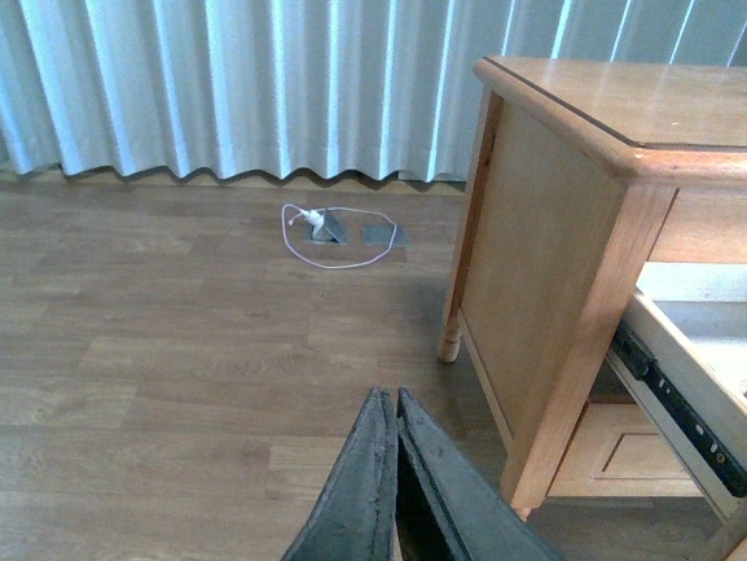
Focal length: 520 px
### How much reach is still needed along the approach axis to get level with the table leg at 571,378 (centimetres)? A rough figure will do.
30 cm

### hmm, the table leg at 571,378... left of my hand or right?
Right

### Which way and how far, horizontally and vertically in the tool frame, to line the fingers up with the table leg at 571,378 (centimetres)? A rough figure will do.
Right 21 cm and down 23 cm

